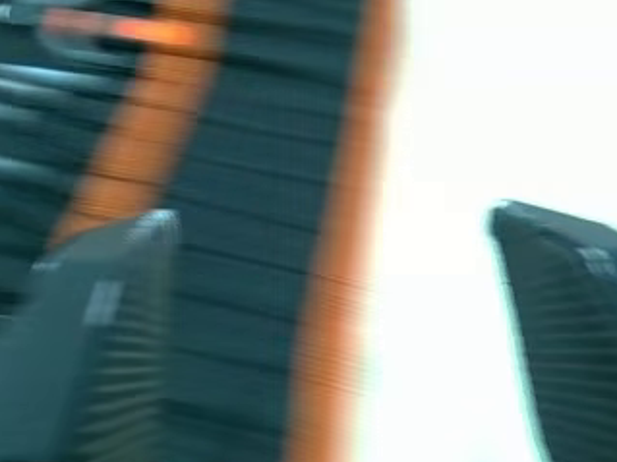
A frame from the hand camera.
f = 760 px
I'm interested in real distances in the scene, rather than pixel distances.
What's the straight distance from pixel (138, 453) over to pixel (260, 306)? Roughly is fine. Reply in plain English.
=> About 0.10m.
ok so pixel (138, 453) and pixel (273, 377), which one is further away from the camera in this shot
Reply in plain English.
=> The more distant is pixel (273, 377).
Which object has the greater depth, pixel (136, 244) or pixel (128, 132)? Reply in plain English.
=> I'd go with pixel (128, 132).
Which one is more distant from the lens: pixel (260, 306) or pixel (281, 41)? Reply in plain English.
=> Pixel (281, 41), it's more distant.
